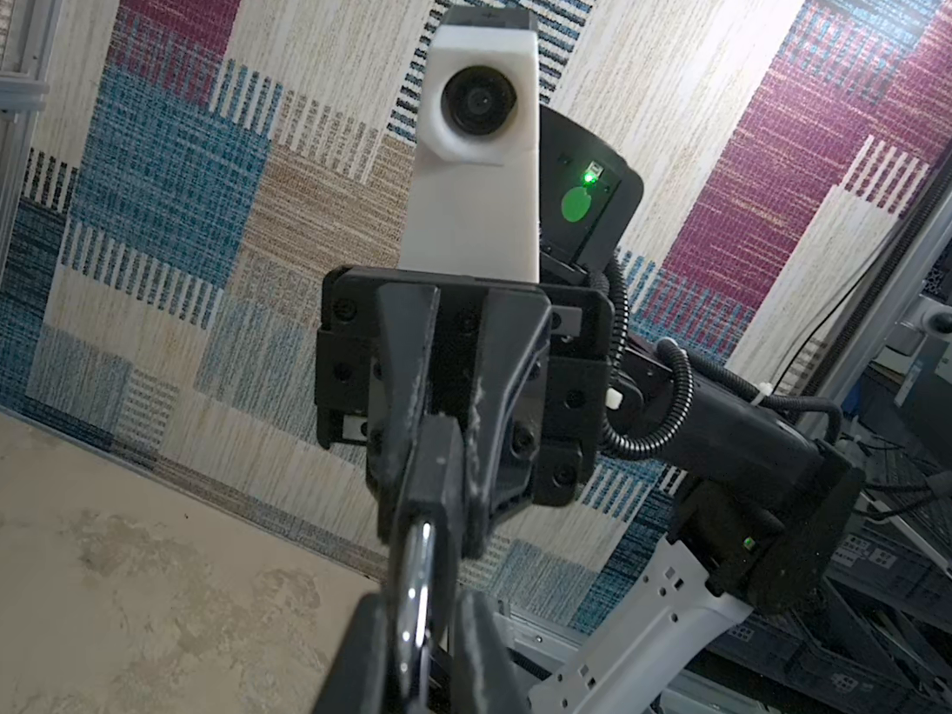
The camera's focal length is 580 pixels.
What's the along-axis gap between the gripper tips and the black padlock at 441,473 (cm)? 2.4
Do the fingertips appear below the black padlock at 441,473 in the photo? yes
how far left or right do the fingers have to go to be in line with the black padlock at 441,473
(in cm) right: 0.4
